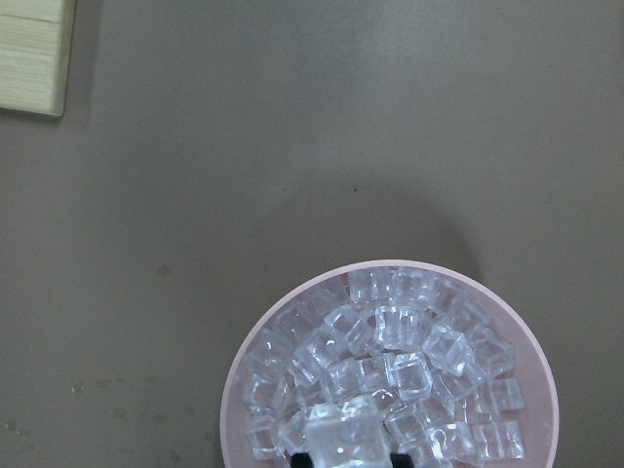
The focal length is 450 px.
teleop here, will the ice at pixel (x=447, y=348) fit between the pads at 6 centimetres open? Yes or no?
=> yes
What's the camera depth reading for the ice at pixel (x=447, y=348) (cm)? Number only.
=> 28.3
